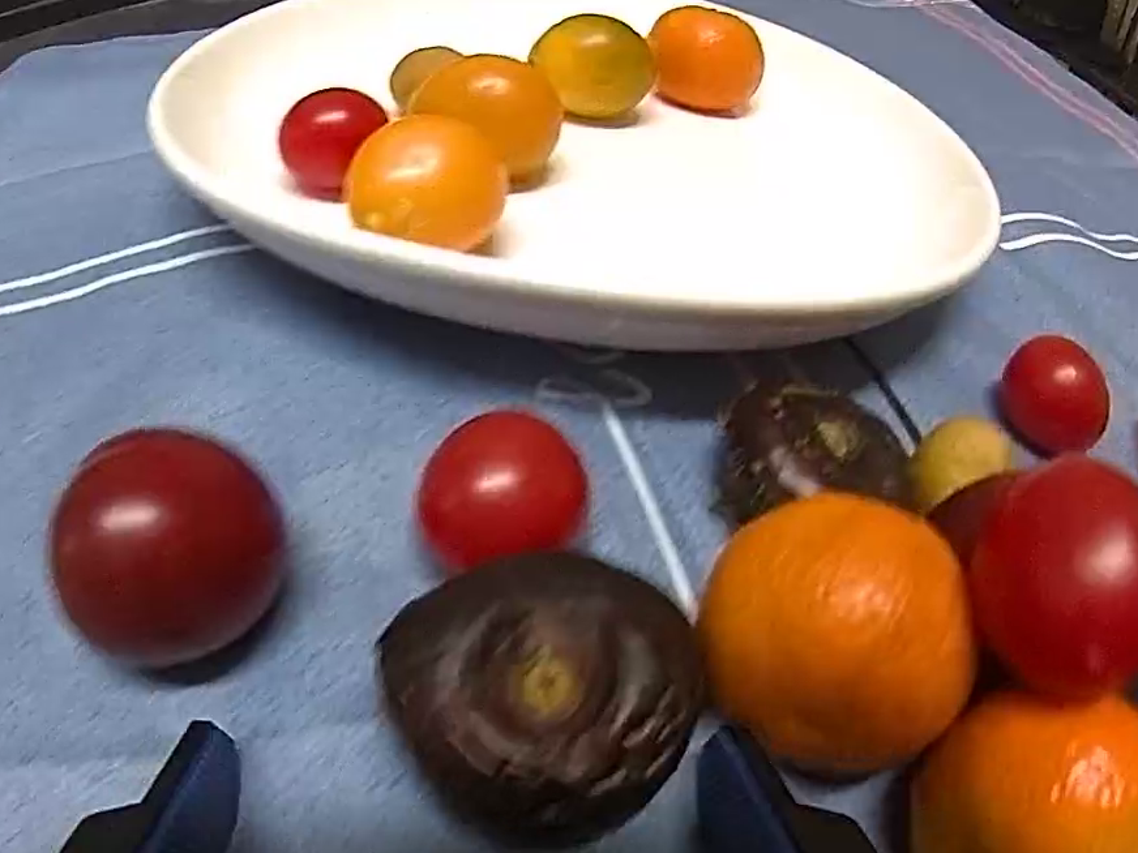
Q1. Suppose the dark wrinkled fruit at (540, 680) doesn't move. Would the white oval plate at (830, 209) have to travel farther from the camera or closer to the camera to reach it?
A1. closer

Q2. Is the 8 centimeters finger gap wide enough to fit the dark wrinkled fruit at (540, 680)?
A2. yes

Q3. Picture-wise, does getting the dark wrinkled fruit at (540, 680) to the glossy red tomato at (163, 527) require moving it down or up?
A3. up

